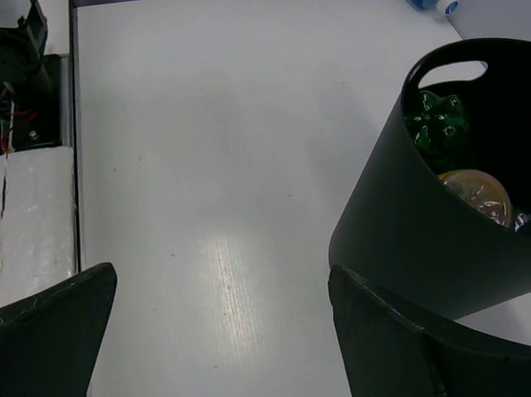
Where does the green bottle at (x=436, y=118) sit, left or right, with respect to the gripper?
right
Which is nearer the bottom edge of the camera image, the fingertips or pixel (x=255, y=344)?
pixel (x=255, y=344)
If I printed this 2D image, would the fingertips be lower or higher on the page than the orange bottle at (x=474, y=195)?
lower
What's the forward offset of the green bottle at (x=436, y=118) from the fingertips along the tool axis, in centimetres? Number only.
19.0
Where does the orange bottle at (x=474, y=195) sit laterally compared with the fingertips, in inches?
right 7.3
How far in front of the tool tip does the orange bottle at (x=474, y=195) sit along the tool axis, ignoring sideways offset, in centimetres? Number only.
11.6
